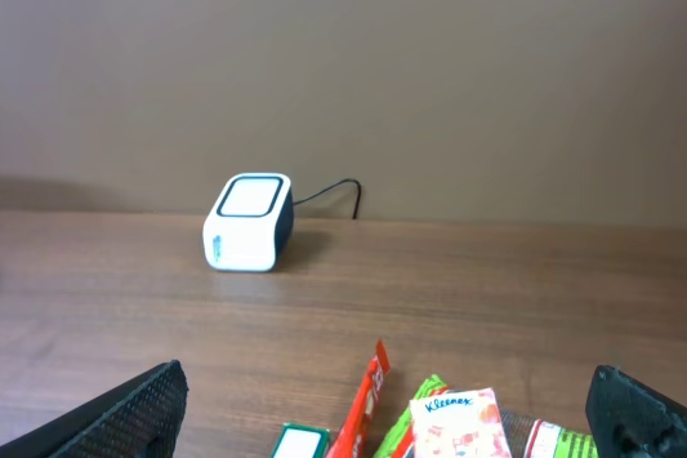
> To center the red packet located at 355,423 on the gripper's axis, what sideways and vertical motion is required? Reply in plain English.
The planar move that aligns the end effector with the red packet located at 355,423 is 21 mm left and 151 mm down.
> Along the approach direction, how far must the gripper still advance to reach the red packet located at 355,423? Reply in plain English.
The remaining forward travel before the fingers are even with the red packet located at 355,423 is 119 mm.
